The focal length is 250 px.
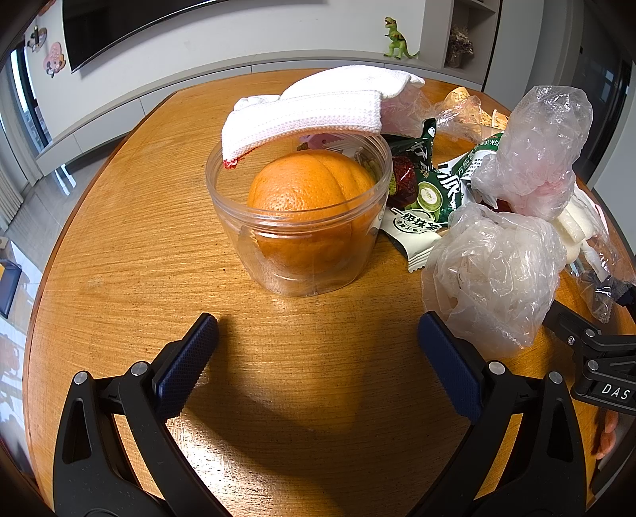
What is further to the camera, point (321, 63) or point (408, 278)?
point (321, 63)

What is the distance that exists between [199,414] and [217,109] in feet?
1.131

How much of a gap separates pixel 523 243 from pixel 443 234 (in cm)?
4.5

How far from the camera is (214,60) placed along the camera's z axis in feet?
3.134

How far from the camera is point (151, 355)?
10.2cm

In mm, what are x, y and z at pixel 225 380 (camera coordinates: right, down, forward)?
(-44, 59, 99)

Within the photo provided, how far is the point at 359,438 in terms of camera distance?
84 millimetres

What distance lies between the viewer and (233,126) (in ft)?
0.284

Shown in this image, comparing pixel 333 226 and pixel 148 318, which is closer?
pixel 333 226

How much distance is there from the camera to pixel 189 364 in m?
0.077

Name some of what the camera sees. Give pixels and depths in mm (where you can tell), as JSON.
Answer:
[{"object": "white glove", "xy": [318, 107], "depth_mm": 73}, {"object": "clear plastic tub", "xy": [298, 222]}, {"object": "orange", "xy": [306, 191], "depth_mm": 92}, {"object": "round wooden table", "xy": [139, 254], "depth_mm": 139}, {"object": "crumpled clear bag", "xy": [493, 274]}]

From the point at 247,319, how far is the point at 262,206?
0.058 metres

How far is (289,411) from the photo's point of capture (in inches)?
3.62

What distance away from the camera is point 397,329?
114 millimetres

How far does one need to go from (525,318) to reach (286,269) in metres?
0.111

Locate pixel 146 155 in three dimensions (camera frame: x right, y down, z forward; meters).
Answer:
(-0.205, -0.117, 0.220)

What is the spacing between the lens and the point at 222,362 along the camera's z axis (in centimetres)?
10.4
